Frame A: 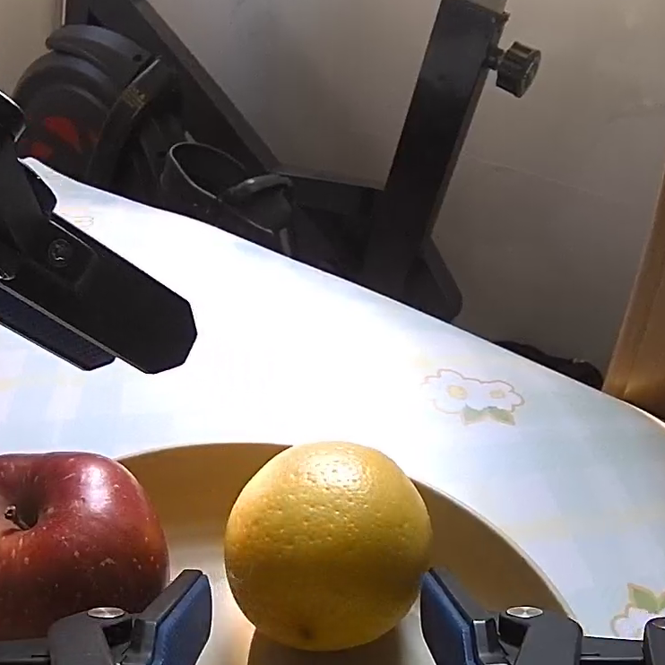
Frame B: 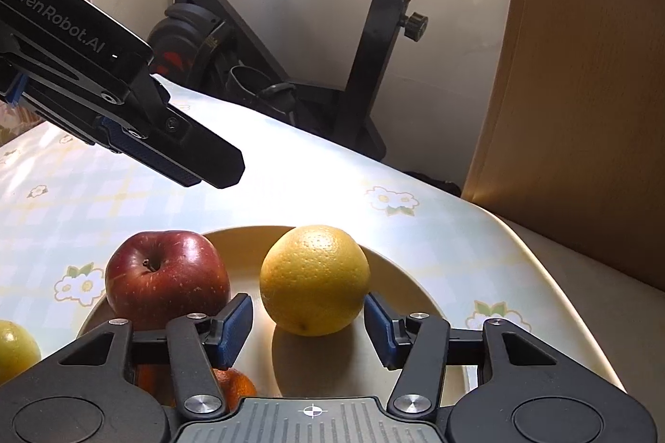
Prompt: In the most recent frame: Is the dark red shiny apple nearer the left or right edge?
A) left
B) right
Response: A

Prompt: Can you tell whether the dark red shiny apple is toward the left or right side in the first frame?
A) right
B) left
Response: B

